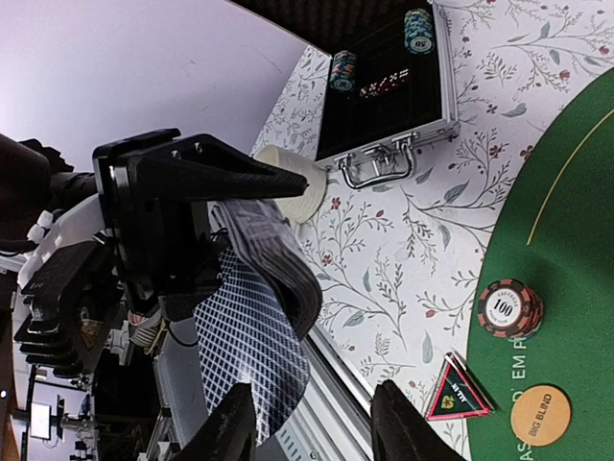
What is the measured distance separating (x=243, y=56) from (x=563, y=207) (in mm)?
692

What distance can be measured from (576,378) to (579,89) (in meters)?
0.244

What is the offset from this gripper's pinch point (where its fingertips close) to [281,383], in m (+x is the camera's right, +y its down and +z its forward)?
(-0.011, 0.002, 0.012)

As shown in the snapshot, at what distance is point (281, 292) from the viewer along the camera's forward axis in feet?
0.342

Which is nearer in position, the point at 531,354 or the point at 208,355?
the point at 208,355

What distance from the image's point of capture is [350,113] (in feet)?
1.436

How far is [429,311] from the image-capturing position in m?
0.288

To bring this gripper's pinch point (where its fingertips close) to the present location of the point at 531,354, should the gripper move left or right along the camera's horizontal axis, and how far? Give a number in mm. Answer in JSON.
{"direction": "right", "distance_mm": 170}

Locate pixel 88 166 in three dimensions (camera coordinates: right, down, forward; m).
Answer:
(-0.494, -0.139, 0.613)

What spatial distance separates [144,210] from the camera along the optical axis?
0.481 feet

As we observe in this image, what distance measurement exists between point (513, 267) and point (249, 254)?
232mm

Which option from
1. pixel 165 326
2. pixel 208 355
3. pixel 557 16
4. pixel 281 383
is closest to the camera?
pixel 281 383

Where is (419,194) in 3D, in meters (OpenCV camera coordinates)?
(0.118, -0.036, 0.333)

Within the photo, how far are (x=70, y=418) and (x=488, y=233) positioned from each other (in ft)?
12.008

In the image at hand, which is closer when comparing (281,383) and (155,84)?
(281,383)

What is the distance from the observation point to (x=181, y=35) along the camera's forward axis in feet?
1.918

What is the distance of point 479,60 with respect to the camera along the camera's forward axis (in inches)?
12.03

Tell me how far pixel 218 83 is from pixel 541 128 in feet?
2.125

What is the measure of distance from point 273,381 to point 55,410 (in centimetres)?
366.1

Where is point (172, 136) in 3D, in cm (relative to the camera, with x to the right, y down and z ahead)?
(-7.9, -5.3, 17.5)

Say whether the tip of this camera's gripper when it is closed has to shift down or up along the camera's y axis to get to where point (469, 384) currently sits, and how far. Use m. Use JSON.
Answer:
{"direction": "down", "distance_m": 0.077}

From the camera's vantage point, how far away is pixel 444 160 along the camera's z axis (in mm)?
318

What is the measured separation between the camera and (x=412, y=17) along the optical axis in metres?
0.343

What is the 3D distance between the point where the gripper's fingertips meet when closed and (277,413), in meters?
0.018

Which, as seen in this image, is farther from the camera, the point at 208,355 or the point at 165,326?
the point at 165,326

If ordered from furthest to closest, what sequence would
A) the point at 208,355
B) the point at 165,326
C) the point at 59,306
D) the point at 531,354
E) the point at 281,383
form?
the point at 165,326, the point at 531,354, the point at 208,355, the point at 281,383, the point at 59,306

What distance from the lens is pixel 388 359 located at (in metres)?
0.306
